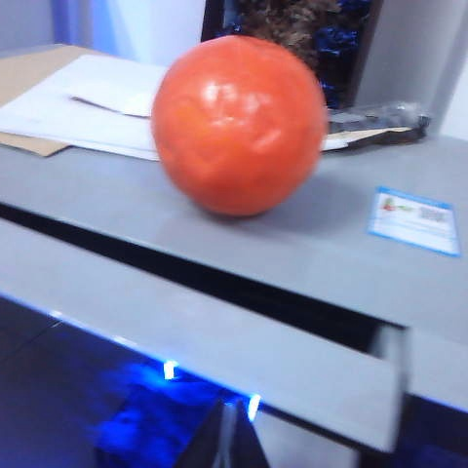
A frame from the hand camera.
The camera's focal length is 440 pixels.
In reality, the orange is 7 centimetres wide.
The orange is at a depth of 16 centimetres.
